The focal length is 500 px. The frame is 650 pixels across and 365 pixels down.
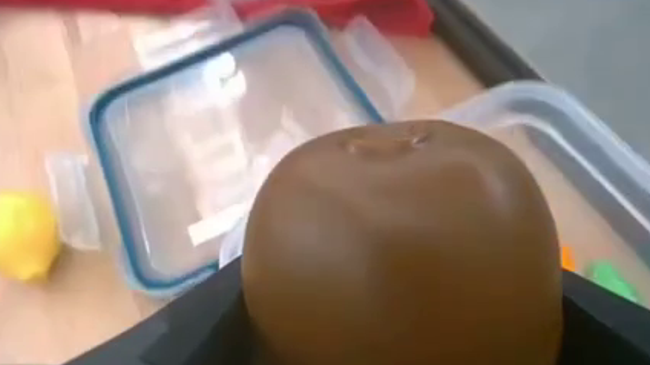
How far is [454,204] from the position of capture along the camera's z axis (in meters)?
0.07

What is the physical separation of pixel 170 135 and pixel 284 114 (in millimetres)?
74

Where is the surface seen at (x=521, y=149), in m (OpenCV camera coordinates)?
(0.114, -0.019, 0.286)

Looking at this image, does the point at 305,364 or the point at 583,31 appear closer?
the point at 305,364

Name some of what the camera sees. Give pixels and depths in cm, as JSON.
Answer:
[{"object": "brown round fruit", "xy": [400, 289], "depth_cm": 6.5}]

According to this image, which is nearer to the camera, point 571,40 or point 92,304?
point 92,304

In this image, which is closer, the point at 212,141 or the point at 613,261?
the point at 613,261

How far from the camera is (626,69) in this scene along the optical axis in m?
1.35

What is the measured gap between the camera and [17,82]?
38.1cm

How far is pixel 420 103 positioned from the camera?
31.5 cm

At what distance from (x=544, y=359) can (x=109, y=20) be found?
42.1cm

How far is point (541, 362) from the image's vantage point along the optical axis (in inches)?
2.80

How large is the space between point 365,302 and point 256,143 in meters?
0.25

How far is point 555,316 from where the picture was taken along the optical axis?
0.239ft

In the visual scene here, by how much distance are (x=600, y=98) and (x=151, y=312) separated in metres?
1.36

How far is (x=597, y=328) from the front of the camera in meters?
0.07

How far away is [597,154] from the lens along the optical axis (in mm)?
210

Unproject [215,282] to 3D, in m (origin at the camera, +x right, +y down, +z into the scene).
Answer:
(-0.019, 0.018, 0.087)
